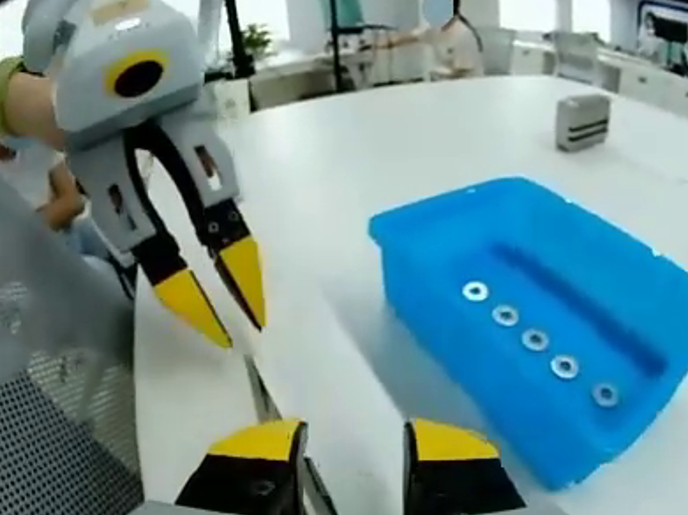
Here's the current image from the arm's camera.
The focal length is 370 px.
distance between the surface at 575,318 and the surface at 239,164: 0.413 m
distance to the surface at 575,318 minus distance to the surface at 179,459: 0.040 m
the surface at 239,164 camera range: 0.456 m
depth reading for the surface at 531,427: 0.116 m
the surface at 436,39 to the surface at 78,149 dist: 2.338 m
point-to-point distance the surface at 179,459–the surface at 621,447: 0.176 m
the surface at 621,447 depth from viewpoint: 0.076 m
range to the surface at 78,149: 0.144 m
